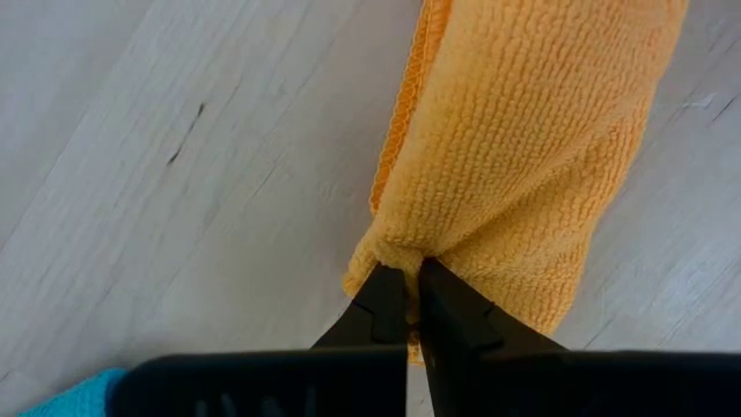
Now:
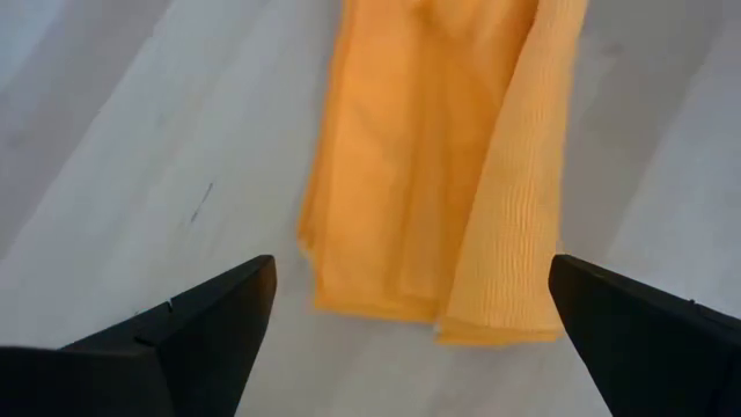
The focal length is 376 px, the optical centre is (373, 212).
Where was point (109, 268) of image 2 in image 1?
[6, 213]
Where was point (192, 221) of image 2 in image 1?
[161, 142]
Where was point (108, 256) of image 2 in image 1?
[1, 191]
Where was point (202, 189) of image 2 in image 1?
[178, 78]
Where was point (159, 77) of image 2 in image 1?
out of view
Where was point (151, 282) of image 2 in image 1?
[87, 245]
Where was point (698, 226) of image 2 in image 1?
out of view
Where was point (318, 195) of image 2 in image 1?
[409, 116]
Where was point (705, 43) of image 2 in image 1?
out of view
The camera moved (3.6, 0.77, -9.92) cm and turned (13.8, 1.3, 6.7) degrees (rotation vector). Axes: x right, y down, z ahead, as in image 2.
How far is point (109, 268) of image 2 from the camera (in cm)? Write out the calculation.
In image 1: (6, 213)
Lens distortion: small
Without the rotation = (6, 213) rotated by (-13.8, -1.3, -6.7) degrees = (-20, 354)
Parallax in x = -20 - 109 = -129 px
Pixels from centre = -20 - 373 = -393 px
Depth = (focal length * move right - pixels from centre * move ahead) / parallax = (376 * 3.6 - (-393) * (-9.92)) / (-129) = (1353.6 - 3898.56) / (-129) = -2544.96 / (-129) = 19.7 cm
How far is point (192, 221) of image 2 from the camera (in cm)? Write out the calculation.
In image 1: (161, 142)
Lens distortion: small
Without the rotation = (161, 142) rotated by (-13.8, -1.3, -6.7) degrees = (150, 259)
Parallax in x = 150 - 192 = -42 px
Pixels from centre = 150 - 373 = -223 px
Depth = (focal length * move right - pixels from centre * move ahead) / parallax = (376 * 3.6 - (-223) * (-9.92)) / (-42) = (1353.6 - 2212.16) / (-42) = -858.56 / (-42) = 20.4 cm
